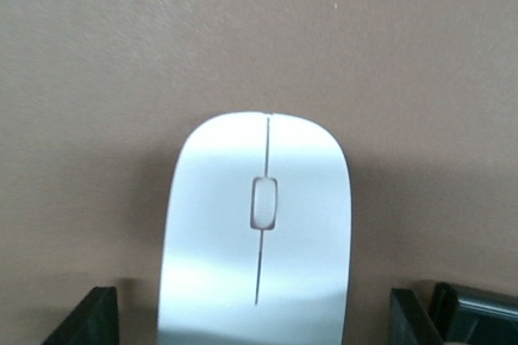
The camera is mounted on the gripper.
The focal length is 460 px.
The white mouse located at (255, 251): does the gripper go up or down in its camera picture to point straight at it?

up

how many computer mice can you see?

just one

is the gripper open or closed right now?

it's open

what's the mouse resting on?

the mouse is on a plain brown surface.

